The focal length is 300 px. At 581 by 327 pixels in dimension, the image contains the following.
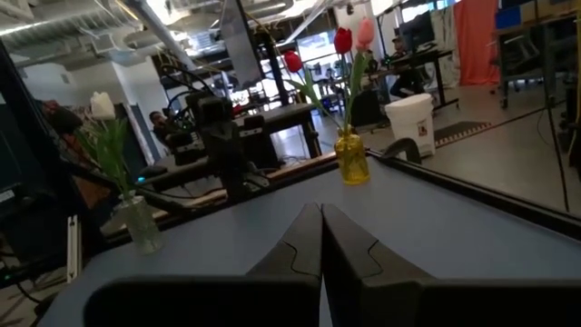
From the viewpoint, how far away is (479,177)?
7.486 feet

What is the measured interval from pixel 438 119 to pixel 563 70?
1.36 meters

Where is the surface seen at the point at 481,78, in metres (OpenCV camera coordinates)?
(3.268, -1.494, 5.060)

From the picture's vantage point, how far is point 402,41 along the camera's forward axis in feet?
14.71

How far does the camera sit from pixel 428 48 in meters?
4.21

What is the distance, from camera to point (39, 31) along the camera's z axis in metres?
3.91

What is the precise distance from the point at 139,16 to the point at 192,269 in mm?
3933

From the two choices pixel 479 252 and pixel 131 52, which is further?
pixel 131 52

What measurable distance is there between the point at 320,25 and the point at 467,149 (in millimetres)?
3571

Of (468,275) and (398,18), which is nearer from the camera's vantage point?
(468,275)

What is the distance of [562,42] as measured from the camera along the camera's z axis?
3.13 meters

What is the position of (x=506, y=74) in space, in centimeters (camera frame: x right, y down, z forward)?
(294.7, -124.3, 403.3)

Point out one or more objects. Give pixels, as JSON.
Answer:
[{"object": "clear vase", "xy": [142, 222]}]

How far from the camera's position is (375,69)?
16.614ft

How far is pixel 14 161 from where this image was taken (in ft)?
9.23

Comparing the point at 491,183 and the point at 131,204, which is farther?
the point at 491,183

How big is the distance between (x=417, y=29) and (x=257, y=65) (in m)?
4.05

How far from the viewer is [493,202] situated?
0.43 m
